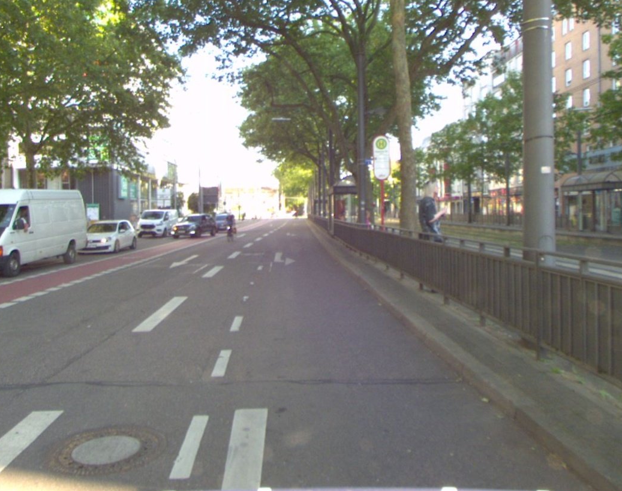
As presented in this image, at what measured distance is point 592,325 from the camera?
13.7 ft

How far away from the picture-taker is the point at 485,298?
6.32m

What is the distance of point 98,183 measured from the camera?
57.1 m

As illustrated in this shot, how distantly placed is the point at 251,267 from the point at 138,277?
345cm

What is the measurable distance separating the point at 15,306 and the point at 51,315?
5.37 ft

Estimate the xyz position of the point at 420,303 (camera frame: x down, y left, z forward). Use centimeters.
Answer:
(90, -168, 899)

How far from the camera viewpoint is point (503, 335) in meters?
5.85

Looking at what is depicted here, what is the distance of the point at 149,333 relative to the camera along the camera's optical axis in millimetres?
7632

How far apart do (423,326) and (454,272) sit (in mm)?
837

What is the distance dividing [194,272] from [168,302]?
5368 mm

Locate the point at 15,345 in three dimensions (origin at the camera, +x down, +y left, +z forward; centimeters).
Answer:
(133, 399, 705)

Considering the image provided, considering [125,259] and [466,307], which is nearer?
[466,307]

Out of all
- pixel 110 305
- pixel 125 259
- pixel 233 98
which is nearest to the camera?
pixel 110 305

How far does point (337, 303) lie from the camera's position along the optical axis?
32.6 feet

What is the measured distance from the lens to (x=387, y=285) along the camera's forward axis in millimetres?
10888

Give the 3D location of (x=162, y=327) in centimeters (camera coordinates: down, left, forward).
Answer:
(120, 226, 806)

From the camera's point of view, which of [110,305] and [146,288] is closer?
[110,305]

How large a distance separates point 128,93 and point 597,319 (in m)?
30.8

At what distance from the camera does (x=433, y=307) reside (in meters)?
8.56

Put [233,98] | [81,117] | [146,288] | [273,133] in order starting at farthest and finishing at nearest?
[273,133], [81,117], [233,98], [146,288]

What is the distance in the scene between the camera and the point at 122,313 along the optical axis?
9.21m

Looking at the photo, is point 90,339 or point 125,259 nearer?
point 90,339

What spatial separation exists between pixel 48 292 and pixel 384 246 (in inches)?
299
